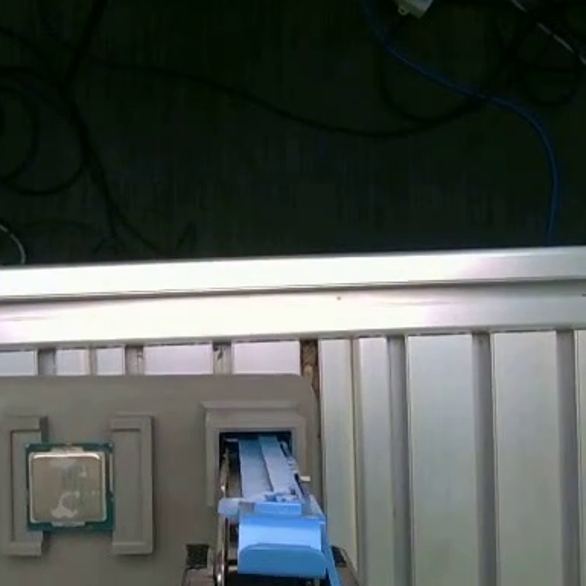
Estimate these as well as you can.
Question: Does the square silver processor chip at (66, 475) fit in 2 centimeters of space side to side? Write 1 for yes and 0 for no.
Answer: 0

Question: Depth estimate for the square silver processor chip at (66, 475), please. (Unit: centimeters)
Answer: Somewhere near 25.3 centimeters.

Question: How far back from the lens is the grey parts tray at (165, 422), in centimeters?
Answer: Depth: 26.4 centimeters.

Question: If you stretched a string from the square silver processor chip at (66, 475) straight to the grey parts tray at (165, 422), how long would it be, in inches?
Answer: roughly 1.8 inches

